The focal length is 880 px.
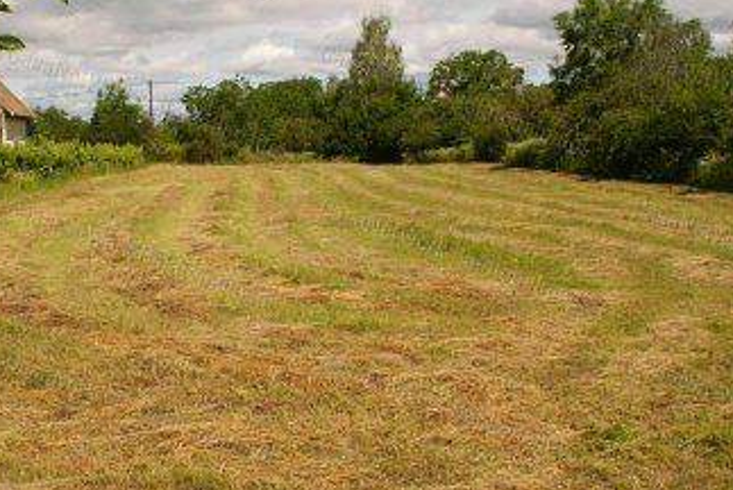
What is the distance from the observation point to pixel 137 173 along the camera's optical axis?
43.4 m

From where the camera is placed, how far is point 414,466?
5864 millimetres

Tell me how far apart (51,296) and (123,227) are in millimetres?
7919

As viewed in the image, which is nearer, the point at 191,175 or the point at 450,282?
the point at 450,282

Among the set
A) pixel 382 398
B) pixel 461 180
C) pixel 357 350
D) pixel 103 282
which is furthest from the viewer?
pixel 461 180

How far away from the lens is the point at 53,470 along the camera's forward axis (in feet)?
18.9

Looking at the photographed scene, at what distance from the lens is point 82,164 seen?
4115 cm

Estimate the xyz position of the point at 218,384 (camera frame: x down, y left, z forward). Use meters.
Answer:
(1.18, 1.26, 7.49)

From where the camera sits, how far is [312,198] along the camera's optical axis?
84.8 ft

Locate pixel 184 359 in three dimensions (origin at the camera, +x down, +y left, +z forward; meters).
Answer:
(1.06, 1.70, 8.20)

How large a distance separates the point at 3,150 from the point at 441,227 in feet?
68.6

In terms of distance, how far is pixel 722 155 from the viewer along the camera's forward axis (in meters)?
25.2

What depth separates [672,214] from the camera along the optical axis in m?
19.3

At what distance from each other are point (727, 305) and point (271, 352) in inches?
208

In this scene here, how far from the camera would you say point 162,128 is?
63.9 m

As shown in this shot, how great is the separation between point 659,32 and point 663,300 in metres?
55.4

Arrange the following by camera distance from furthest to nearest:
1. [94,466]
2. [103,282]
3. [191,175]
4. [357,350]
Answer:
1. [191,175]
2. [103,282]
3. [357,350]
4. [94,466]

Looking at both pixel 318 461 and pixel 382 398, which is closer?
pixel 318 461

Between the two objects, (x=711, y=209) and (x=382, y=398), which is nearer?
(x=382, y=398)

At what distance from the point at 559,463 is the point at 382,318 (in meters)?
4.02

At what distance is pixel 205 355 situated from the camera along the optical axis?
27.4ft

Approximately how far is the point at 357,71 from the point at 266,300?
223 feet

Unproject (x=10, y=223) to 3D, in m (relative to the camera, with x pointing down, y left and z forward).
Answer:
(-0.50, 8.39, 20.17)
